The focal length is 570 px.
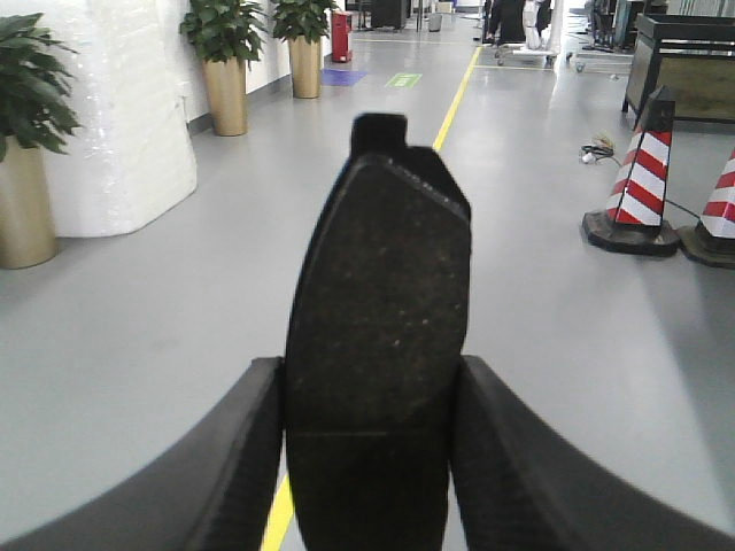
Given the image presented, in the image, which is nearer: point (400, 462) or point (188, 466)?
point (188, 466)

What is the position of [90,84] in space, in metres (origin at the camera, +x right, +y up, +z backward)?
(-1.085, 0.685, -2.253)

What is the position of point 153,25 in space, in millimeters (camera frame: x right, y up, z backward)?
(-968, 1062, -2609)

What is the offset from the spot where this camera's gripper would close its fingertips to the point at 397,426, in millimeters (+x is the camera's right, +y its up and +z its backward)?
(7, -8, -7)

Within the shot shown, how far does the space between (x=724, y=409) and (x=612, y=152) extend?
2.46 metres

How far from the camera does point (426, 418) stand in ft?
0.41

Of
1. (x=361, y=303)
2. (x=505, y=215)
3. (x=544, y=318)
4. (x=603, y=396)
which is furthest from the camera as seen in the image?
(x=505, y=215)

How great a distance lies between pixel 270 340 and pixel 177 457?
1.83 metres

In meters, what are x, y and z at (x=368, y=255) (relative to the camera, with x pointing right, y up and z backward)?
(0.001, 0.000, -0.120)

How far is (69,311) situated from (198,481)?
87.66 inches

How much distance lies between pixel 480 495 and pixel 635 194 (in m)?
2.64

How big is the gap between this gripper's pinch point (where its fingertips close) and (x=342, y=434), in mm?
13

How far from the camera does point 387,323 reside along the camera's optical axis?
120 mm

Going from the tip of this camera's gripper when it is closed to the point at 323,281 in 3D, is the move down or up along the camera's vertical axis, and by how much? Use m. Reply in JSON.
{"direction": "up", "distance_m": 0.025}

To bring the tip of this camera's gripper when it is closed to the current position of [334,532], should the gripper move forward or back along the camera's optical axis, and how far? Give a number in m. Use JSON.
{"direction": "forward", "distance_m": 0.022}

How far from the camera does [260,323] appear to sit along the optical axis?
1.97m

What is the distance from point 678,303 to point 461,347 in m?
2.27

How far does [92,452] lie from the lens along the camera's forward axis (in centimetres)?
145.4

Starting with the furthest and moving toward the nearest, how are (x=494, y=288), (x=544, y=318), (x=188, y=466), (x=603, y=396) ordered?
(x=494, y=288) > (x=544, y=318) > (x=603, y=396) > (x=188, y=466)

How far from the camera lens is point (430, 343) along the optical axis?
12.1 centimetres

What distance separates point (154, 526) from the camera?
0.06m

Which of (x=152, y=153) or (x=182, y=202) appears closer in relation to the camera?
(x=152, y=153)

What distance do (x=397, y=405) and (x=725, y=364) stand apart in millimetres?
2025

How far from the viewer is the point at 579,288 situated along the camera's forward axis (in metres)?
2.19

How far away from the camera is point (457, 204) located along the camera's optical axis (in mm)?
127

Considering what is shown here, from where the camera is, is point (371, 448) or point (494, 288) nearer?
point (371, 448)

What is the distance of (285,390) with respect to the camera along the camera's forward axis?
0.17 meters
